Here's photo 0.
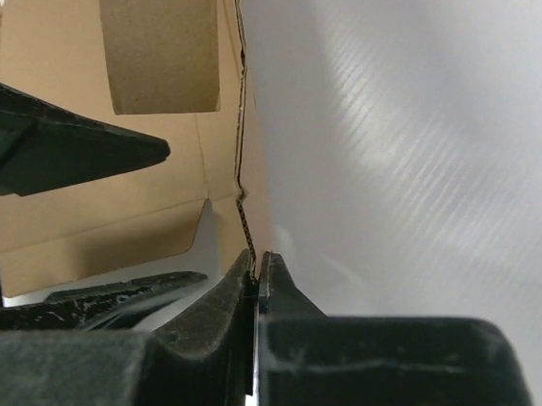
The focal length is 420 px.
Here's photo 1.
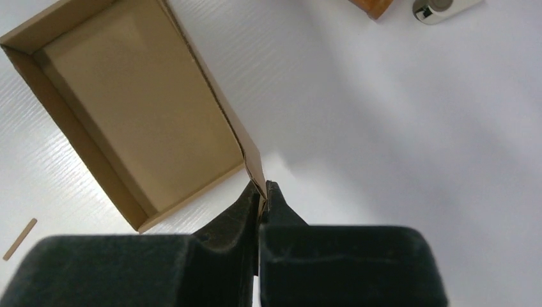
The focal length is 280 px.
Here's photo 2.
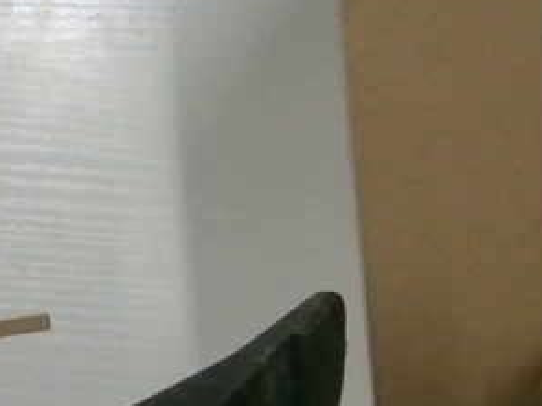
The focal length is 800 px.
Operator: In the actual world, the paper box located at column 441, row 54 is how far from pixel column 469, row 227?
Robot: 0.03 m
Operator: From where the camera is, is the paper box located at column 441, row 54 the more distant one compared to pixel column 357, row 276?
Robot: no
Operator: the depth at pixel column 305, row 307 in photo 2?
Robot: 0.14 m
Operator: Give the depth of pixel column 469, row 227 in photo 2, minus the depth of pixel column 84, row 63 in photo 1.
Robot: -0.14 m
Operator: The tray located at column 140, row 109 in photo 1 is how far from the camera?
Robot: 0.27 m
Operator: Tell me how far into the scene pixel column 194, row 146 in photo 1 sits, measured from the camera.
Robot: 0.28 m
